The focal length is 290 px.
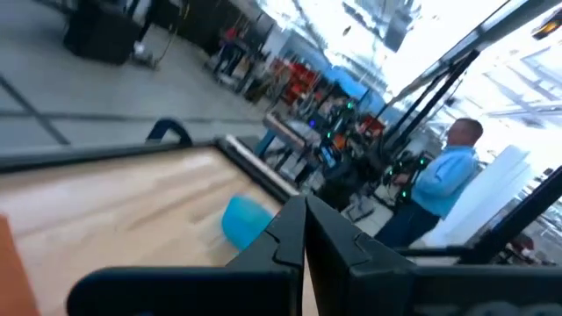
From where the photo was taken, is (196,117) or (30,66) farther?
(196,117)

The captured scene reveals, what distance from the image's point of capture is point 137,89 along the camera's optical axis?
3301 mm

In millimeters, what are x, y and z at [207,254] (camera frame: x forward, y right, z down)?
(463, -123, 152)

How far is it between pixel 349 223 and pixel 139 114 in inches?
123.70

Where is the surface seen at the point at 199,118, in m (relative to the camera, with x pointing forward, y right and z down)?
(3.766, -1.104, -0.570)

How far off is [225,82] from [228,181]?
16.146 feet

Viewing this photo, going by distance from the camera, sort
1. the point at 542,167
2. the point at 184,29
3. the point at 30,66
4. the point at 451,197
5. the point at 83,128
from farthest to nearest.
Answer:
the point at 184,29
the point at 542,167
the point at 30,66
the point at 83,128
the point at 451,197

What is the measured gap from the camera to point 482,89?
13.389 feet

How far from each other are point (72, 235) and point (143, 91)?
3.449m

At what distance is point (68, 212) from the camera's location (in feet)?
1.194

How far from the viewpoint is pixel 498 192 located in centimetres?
377.7

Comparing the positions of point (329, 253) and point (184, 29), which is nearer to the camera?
point (329, 253)

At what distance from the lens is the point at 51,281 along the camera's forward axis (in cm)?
28.9

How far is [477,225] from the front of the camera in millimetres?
3806

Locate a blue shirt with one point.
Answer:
(443,175)

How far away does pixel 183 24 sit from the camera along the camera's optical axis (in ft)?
15.006

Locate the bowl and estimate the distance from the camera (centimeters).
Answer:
[246,219], 52.9 centimeters

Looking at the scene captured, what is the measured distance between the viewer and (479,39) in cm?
161.3

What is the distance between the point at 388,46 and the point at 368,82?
1.918 ft
